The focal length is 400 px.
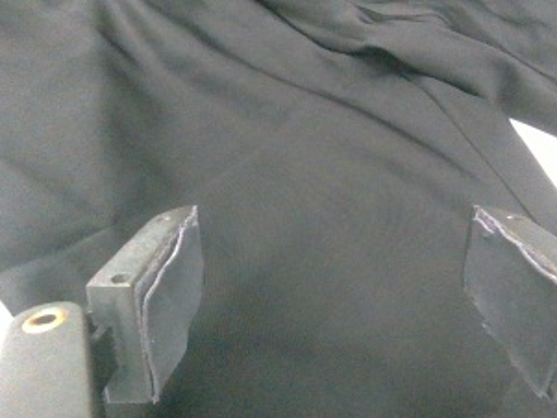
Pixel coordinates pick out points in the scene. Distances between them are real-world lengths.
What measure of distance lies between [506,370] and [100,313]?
0.439 feet

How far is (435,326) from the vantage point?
0.141m

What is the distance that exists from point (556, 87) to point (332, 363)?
195 millimetres

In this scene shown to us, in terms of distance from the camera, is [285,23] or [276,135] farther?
[285,23]

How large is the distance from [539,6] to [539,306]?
257 mm

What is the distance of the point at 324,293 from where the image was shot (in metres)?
0.143

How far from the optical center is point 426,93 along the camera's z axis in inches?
7.66

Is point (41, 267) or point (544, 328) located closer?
point (544, 328)

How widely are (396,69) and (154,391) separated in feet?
0.599

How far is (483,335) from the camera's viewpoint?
0.141 metres

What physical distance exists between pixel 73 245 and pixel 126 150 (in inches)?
1.66

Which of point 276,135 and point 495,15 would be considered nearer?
point 276,135

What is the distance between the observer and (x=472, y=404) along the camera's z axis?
5.10 inches

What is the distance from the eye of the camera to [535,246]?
0.241 feet

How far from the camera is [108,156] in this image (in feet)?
0.521

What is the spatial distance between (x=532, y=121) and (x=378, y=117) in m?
0.082

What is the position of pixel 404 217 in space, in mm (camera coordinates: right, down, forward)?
(51, 3, 161)

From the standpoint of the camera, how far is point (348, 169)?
0.169 m

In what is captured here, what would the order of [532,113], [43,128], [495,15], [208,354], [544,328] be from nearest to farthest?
[544,328]
[208,354]
[43,128]
[532,113]
[495,15]

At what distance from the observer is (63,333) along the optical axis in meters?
0.061

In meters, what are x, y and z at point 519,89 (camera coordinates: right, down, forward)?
(0.127, -0.063, 0.206)

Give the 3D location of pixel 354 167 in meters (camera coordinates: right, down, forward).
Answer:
(0.032, -0.018, 0.170)

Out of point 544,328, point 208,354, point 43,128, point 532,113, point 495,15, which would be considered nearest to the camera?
point 544,328
